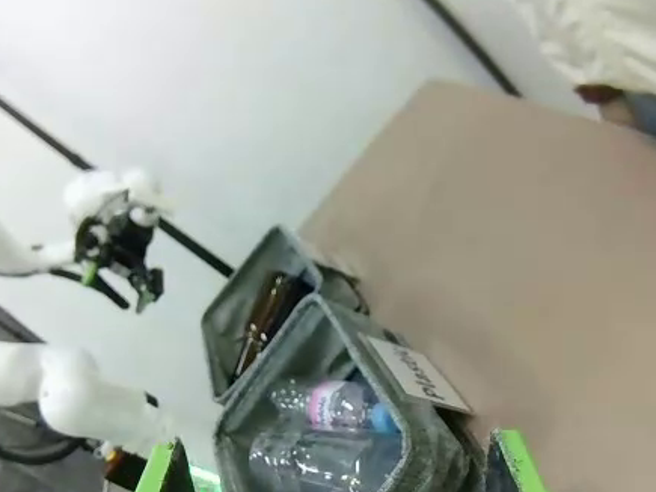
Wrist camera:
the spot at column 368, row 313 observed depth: 0.69 m
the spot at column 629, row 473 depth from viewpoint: 0.31 m
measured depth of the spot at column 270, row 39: 1.30 m
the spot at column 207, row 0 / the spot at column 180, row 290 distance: 0.75 m
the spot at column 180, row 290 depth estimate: 1.42 m
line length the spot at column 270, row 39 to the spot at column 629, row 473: 1.24 m
